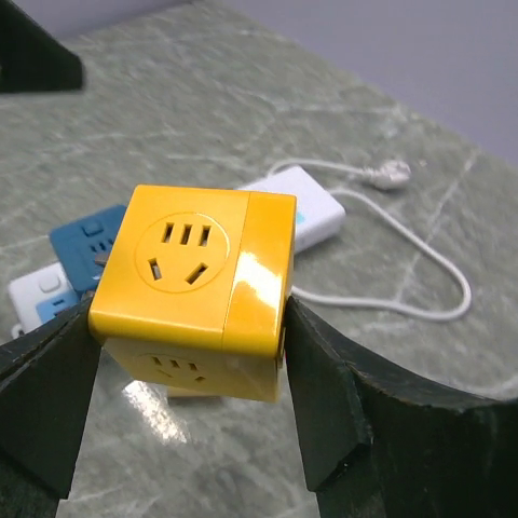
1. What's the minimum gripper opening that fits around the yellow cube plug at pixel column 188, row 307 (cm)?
5.8 cm
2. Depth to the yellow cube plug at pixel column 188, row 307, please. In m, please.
0.128 m
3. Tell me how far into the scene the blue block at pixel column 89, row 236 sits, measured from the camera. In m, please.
0.297 m
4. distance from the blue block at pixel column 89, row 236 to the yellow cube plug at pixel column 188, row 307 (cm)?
18.8 cm
